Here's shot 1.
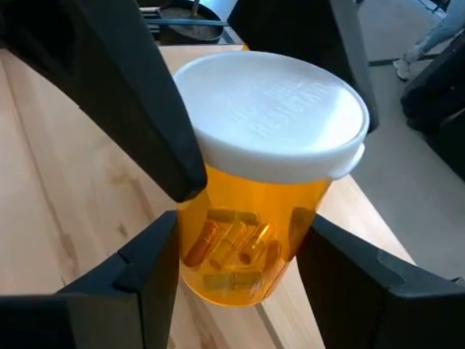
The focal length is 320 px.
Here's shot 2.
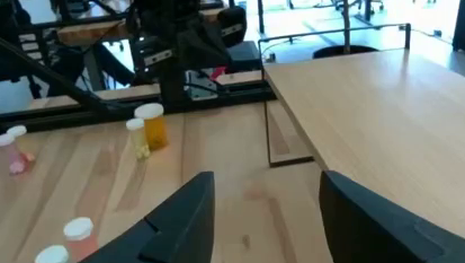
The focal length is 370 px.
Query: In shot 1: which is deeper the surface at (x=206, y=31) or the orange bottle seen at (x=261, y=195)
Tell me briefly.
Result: the surface at (x=206, y=31)
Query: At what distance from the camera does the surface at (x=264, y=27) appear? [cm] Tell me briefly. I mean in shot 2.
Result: 413.3 cm.
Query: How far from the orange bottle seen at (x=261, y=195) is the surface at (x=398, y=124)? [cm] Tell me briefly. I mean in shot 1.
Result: I'd say 271.9 cm.
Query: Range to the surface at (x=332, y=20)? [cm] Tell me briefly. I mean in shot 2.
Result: Looks like 411.4 cm.
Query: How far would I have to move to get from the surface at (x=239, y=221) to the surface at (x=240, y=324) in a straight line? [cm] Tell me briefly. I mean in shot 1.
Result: I get 37.3 cm.
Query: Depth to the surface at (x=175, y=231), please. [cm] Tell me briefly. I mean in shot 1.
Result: About 9.1 cm.
